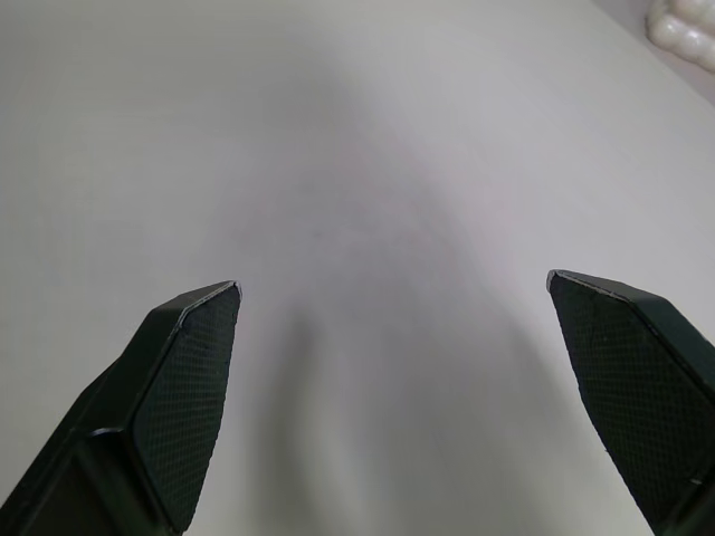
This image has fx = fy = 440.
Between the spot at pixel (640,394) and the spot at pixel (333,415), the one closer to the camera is the spot at pixel (640,394).
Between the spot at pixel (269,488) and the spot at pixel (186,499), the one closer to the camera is the spot at pixel (186,499).
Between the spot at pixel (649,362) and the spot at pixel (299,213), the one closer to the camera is the spot at pixel (649,362).
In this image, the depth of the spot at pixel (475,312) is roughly 156 mm.
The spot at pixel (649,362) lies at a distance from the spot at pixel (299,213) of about 125 mm.
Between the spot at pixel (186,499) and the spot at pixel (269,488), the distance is 42 mm.
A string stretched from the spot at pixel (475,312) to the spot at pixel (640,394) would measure 86 mm.
